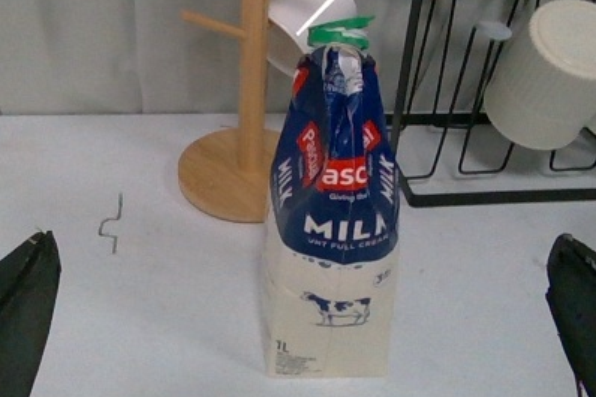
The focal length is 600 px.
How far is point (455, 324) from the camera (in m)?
0.400
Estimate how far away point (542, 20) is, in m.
0.432
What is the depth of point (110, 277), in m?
0.434
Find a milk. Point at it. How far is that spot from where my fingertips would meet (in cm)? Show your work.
Where the fingertips would meet: pixel (290, 238), depth: about 10.2 cm
Milk: pixel (334, 214), depth: about 27.8 cm
Ahead = object depth - fingertip depth = 27.8 - 10.2 = 17.6 cm
Right of the fingertips: about 3.6 cm
Down from the fingertips: about 2.6 cm
Straight-line distance = sqrt(ahead^2 + right^2 + down^2) = sqrt(17.6^2 + 3.6^2 + 2.6^2) = 18.2 cm
